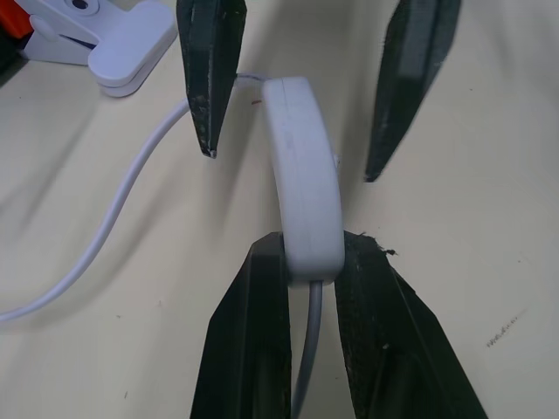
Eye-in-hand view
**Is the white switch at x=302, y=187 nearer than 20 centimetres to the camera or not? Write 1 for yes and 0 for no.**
1

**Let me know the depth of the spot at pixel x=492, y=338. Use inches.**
Roughly 4.6 inches from the viewpoint.

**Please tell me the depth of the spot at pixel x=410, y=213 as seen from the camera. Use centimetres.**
It's about 14.2 centimetres away.

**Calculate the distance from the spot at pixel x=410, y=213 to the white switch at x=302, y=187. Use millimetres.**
Approximately 81 millimetres.

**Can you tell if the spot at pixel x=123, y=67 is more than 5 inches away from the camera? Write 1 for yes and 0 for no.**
1

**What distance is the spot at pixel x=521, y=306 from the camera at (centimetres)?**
12.2 centimetres or so.

